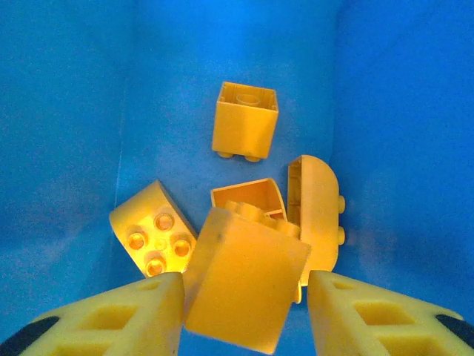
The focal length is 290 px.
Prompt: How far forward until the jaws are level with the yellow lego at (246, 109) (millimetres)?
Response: 79

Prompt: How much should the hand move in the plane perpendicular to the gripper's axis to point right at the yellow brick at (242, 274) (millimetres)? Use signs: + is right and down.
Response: [-1, -3]

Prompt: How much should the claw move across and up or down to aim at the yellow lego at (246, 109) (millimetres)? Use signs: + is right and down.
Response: [1, -40]

